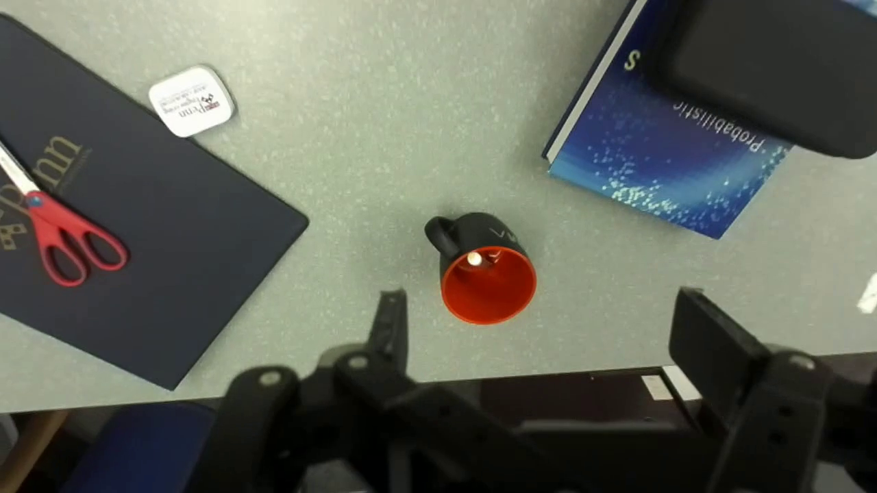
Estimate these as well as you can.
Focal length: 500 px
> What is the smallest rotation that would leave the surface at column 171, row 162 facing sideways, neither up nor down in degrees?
88°
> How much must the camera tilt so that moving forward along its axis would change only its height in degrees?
31°
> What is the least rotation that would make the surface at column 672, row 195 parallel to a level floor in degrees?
1°
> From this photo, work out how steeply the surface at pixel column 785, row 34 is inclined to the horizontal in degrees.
10°
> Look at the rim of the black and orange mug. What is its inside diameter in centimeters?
9 centimetres
